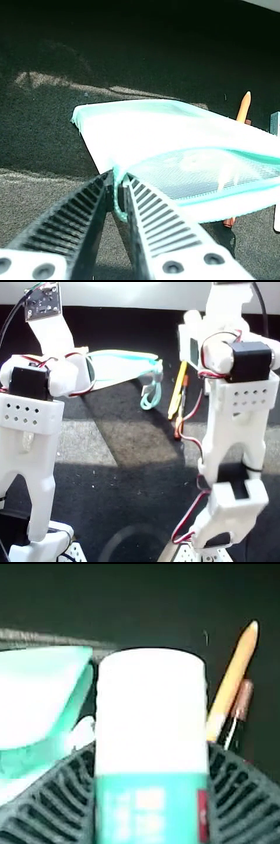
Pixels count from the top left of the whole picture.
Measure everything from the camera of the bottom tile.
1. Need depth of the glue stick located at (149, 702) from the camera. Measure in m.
roughly 0.110 m
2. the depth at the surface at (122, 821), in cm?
roughly 10.4 cm
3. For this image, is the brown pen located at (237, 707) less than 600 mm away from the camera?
yes
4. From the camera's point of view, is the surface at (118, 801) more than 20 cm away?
no
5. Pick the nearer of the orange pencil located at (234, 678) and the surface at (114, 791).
the surface at (114, 791)
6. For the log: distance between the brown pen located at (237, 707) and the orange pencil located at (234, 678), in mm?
roughly 21 mm
